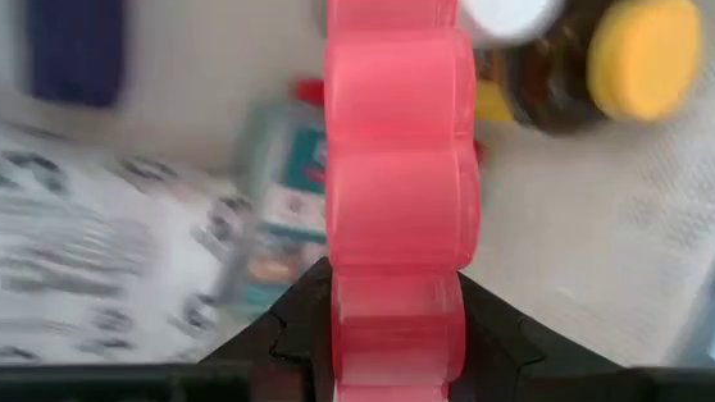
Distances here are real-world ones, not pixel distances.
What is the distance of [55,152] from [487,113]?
19.3cm

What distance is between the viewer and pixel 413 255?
2.80 inches

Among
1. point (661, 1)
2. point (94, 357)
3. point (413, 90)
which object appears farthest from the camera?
point (94, 357)

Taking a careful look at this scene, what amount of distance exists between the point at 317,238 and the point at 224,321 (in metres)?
0.06

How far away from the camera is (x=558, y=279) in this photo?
22.5cm

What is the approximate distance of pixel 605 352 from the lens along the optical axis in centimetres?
19.7

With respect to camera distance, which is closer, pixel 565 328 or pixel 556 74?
pixel 556 74

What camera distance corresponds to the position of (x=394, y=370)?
0.08 metres

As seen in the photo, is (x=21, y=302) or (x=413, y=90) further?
(x=21, y=302)

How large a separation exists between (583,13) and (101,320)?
24.2 centimetres

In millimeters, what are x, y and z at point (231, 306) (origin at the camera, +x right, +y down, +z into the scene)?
(-63, 53, 206)

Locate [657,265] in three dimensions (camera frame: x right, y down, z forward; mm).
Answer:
(139, 30, 191)

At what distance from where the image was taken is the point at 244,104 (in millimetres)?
221

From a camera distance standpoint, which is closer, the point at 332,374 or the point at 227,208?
the point at 332,374

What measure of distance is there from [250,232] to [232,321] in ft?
0.17

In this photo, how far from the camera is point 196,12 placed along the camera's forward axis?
0.21 meters

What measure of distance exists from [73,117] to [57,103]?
1.9cm

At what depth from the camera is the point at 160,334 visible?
19.5 cm

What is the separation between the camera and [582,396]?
5.0 centimetres

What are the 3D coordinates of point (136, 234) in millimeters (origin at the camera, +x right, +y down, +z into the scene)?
(-93, 14, 173)

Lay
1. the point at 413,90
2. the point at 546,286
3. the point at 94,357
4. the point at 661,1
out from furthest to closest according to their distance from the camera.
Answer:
the point at 546,286, the point at 94,357, the point at 661,1, the point at 413,90

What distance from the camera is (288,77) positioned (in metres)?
0.23

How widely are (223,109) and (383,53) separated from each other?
0.17 meters
